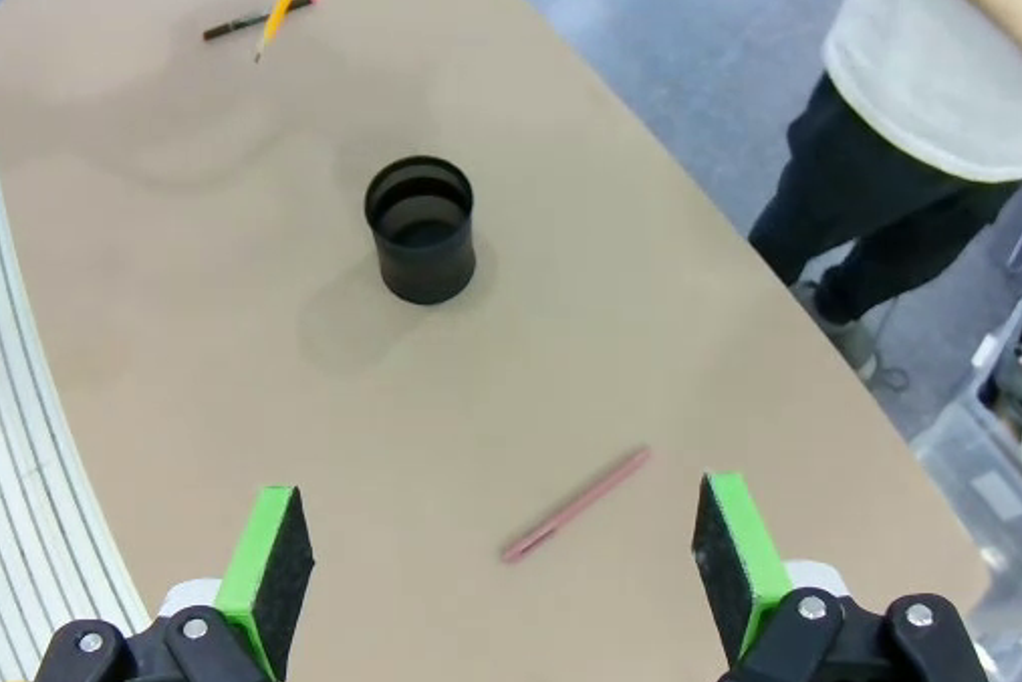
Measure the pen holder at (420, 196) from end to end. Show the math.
Real size ≈ 12.0 cm
Endpoints: (417, 156), (422, 303)
Size in pixels = √((422 - 417)² + (303 - 156)²) = 147 px
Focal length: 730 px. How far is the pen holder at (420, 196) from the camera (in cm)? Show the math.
Depth = focal length · real size / size in pixels = 730 · 12.0 / 147 = 59.6 cm
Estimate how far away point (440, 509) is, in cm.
53.8
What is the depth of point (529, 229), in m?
0.640
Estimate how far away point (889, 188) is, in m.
0.799
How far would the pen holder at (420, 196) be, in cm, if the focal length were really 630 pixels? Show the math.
Depth = focal length · real size / size in pixels = 630 · 12.0 / 147 = 51.4 cm
